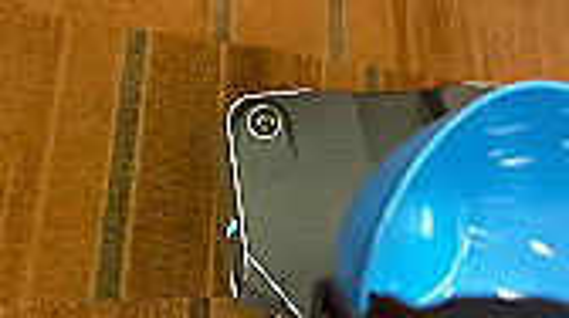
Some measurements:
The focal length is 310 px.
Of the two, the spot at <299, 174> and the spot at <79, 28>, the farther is the spot at <79, 28>.
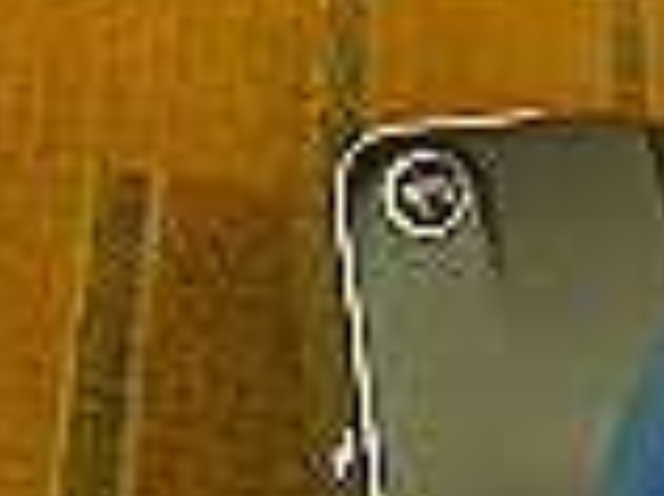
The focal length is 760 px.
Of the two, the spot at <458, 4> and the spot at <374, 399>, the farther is the spot at <458, 4>.
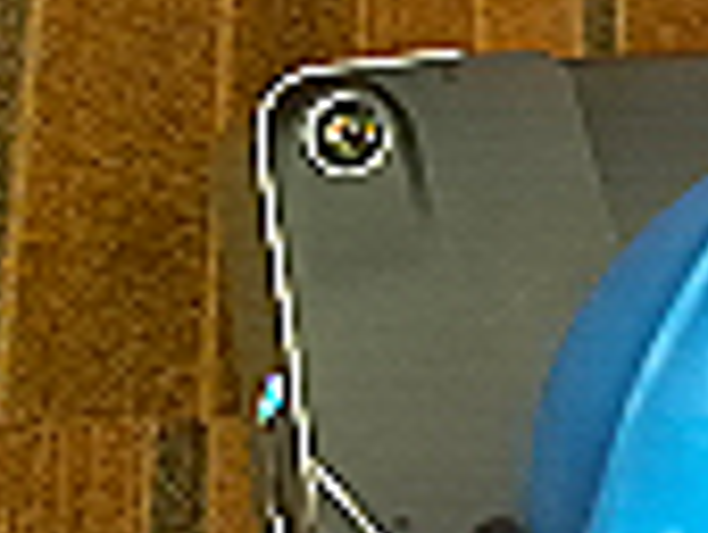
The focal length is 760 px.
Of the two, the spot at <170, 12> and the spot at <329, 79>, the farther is the spot at <170, 12>.
